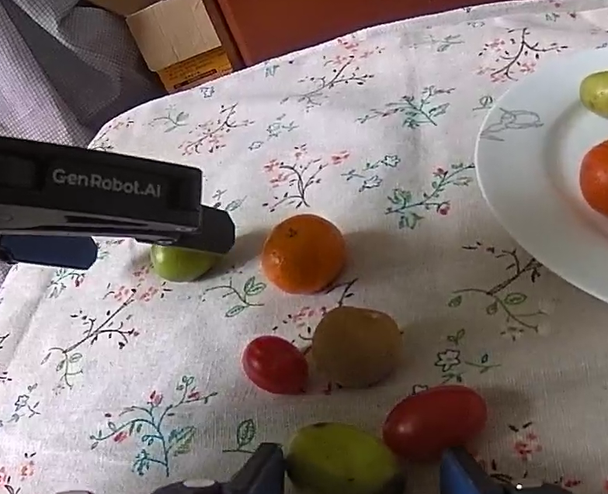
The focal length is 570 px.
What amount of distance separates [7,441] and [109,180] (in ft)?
0.509

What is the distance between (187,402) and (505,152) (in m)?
0.169

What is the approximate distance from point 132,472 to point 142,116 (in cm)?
31.3

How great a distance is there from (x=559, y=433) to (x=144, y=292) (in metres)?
0.204

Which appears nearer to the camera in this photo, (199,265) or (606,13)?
(199,265)

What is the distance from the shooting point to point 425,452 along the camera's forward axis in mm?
157

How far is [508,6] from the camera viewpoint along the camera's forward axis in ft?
1.187

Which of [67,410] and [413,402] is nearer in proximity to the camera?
[413,402]

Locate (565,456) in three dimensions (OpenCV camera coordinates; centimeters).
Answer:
(7.6, 6.0, 14.7)

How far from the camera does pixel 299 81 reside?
394 mm

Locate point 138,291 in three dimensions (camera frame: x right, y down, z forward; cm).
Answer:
(-8.4, 2.1, 28.5)

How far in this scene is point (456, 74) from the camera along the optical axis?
0.332m

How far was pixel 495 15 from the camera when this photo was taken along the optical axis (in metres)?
0.360

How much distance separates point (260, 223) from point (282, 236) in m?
0.057

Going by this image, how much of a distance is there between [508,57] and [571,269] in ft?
0.630

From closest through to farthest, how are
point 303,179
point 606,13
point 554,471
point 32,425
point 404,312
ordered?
1. point 554,471
2. point 404,312
3. point 32,425
4. point 303,179
5. point 606,13

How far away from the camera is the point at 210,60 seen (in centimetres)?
58.5

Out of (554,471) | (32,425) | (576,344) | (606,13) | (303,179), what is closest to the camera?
(554,471)

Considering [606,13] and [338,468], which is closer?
[338,468]

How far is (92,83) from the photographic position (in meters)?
0.574

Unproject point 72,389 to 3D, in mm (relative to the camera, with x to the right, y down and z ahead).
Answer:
(-108, 63, 247)

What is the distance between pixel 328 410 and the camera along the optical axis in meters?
0.190

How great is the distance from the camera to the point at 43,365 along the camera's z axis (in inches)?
10.60
